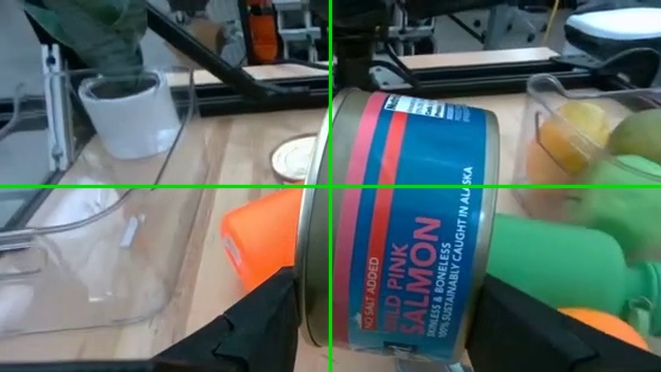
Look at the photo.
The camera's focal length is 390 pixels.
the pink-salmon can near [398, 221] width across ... 4 cm
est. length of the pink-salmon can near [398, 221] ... 7 cm
